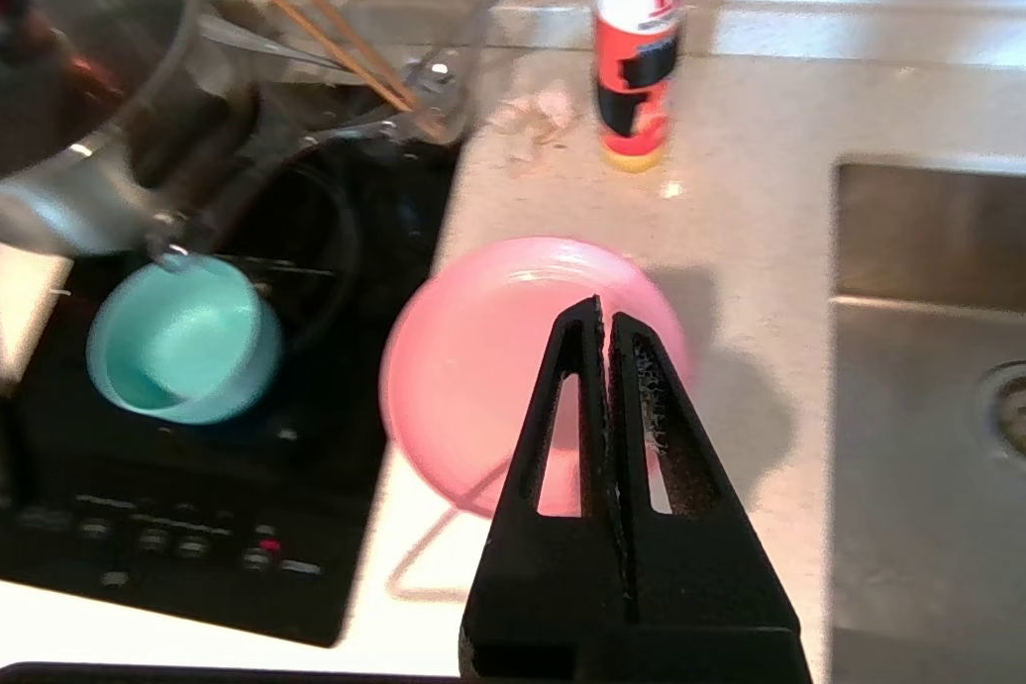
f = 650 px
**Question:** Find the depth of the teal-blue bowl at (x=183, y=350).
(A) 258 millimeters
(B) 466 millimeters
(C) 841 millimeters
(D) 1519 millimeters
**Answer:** (B)

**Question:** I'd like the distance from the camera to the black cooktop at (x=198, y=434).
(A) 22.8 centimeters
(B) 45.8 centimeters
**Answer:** (B)

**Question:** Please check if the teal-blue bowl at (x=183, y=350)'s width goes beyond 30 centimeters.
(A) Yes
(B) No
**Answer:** (B)

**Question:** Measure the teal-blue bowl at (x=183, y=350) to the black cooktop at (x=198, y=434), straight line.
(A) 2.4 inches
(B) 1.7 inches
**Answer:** (A)

